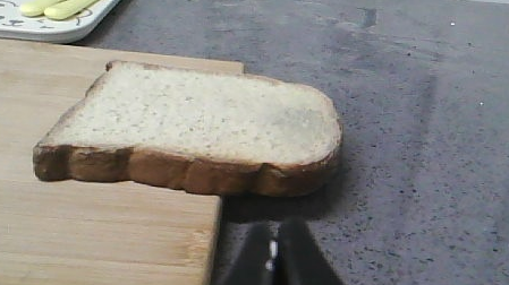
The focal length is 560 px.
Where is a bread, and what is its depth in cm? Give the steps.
Pixel: (196, 127)
Endpoints: (60, 119), (341, 143)
Size in pixels = √((341 - 60)² + (143 - 119)²) = 282 px
Physical size ≈ 13.7 cm
Distance from the camera = focal length × physical size / size in pixels = 560 × 13.7 / 282 = 27.2 cm
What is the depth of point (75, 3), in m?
0.520
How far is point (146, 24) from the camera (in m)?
0.521
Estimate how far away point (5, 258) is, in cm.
20.5
